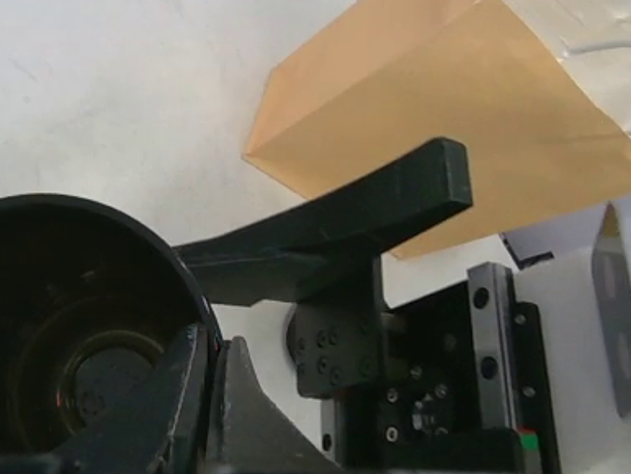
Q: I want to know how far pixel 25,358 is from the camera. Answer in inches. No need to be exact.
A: Around 8 inches.
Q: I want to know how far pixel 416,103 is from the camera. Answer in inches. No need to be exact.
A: Around 19 inches.
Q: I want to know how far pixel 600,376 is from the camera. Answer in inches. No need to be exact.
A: Around 7 inches.
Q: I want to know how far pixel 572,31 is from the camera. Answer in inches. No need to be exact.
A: Around 17 inches.
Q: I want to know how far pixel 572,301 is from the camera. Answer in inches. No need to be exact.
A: Around 7 inches.
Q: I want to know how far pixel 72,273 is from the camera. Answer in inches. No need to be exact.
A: Around 7 inches.
